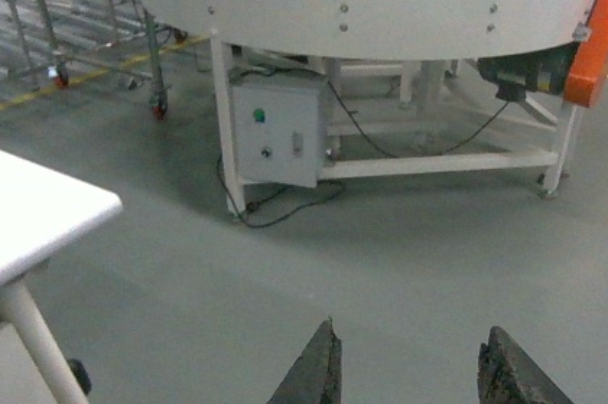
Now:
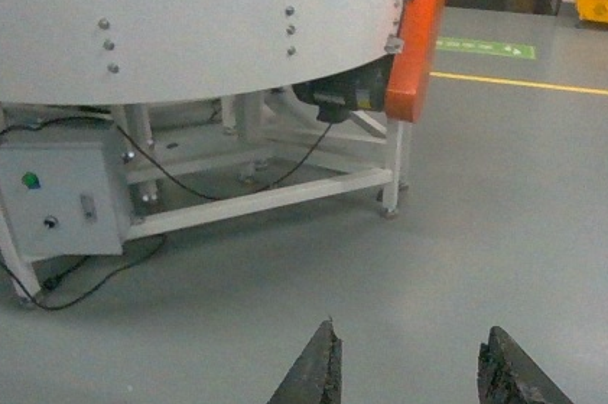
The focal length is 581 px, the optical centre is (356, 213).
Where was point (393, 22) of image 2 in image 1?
[584, 11]
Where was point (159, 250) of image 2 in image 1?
[339, 195]
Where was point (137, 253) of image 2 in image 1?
[322, 194]
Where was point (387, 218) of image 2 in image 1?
[546, 199]
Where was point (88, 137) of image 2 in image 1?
[308, 86]
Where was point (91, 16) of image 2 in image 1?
out of view
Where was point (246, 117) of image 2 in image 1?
[426, 92]
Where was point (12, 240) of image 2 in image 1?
[234, 163]
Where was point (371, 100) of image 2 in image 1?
[551, 82]
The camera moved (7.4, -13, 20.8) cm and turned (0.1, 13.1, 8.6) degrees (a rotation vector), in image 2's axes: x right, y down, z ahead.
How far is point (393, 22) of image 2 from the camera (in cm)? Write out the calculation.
Same point in image 1: (584, 11)
Lens distortion: small
Corrected for the turn = (584, 11) rotated by (-0.1, -13.1, -8.6) degrees = (411, 2)
Parallax in y = 2 − 22 = -20 px
Pixels from centre = 2 − 213 = -211 px
Depth = (focal length × move down − pixels from centre × move ahead) ÷ parallax = (581 × (-13) − (-211) × 20.8) ÷ (-20) = (-7553 − (-4388.8)) ÷ (-20) = -3164.2 ÷ (-20) = 158.2 cm
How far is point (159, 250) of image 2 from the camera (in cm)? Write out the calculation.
Same point in image 1: (339, 195)
Lens distortion: small
Corrected for the turn = (339, 195) rotated by (-0.1, -13.1, -8.6) degrees = (201, 208)
Parallax in x = 201 − 159 = 42 px
Pixels from centre = 201 − 356 = -155 px
Depth = (focal length × move right − pixels from centre × move ahead) ÷ parallax = (581 × 7.4 − (-155) × 20.8) ÷ 42 = (4299.4 − (-3224)) ÷ 42 = 7523.4 ÷ 42 = 179.1 cm
